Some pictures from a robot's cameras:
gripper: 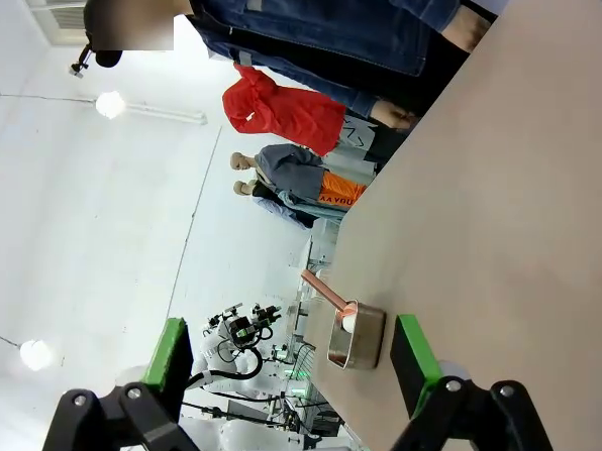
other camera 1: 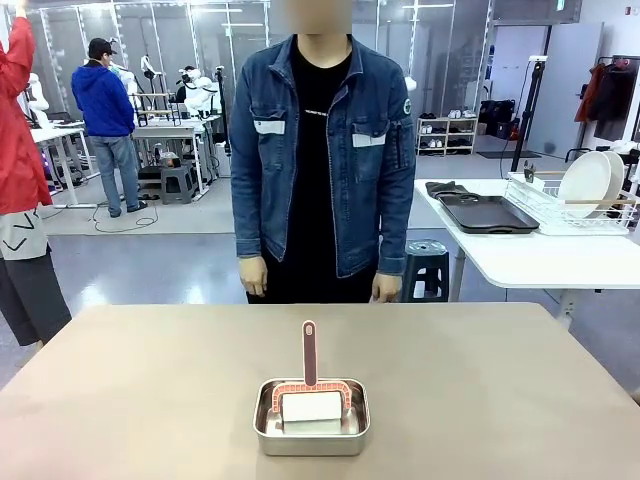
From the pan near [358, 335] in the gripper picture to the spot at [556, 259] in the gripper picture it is 0.40 m.
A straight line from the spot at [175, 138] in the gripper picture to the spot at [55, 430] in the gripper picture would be 5.33 m long.
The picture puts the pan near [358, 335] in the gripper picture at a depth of 0.59 m.
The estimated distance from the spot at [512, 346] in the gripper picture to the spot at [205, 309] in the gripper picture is 5.06 m.
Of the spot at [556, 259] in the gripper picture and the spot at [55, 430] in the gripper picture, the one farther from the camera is the spot at [556, 259] in the gripper picture.
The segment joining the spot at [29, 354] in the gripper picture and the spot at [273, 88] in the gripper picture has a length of 4.33 m.
